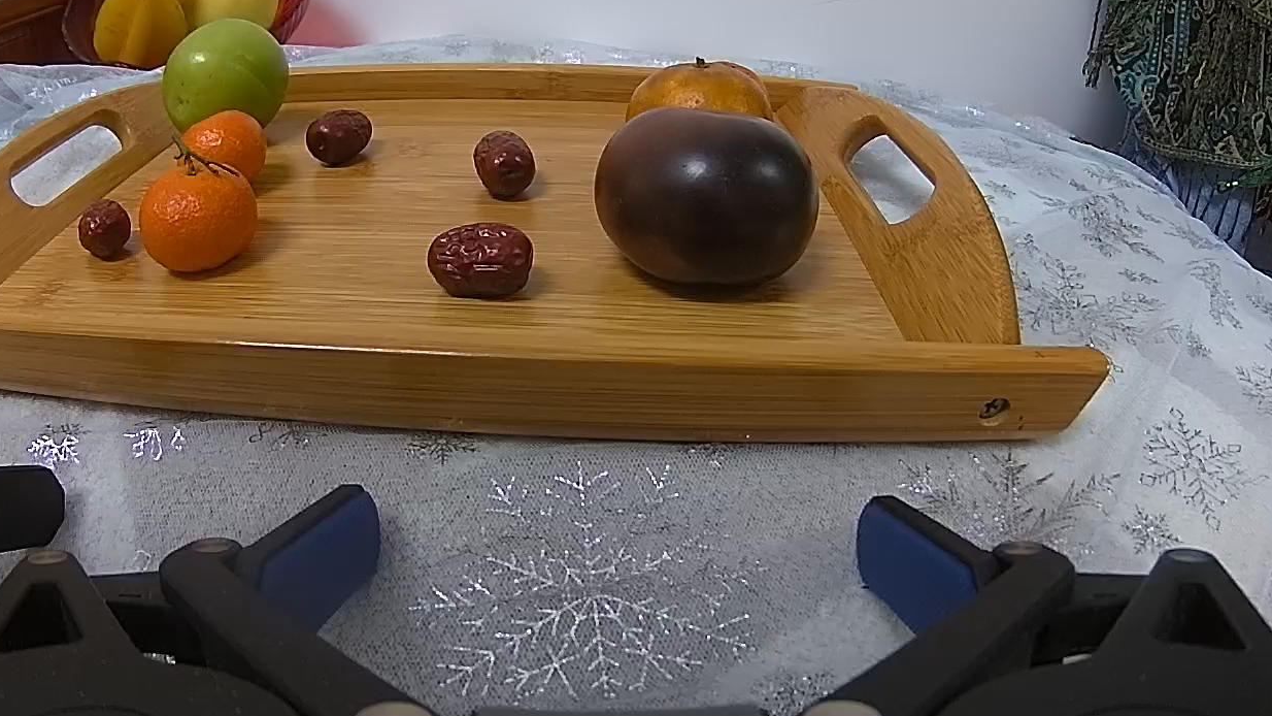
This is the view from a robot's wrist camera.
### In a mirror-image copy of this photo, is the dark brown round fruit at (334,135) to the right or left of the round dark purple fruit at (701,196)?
right

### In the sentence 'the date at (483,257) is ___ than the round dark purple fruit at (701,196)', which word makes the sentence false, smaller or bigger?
bigger

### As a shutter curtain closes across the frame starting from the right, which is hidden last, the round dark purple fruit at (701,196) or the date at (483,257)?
the date

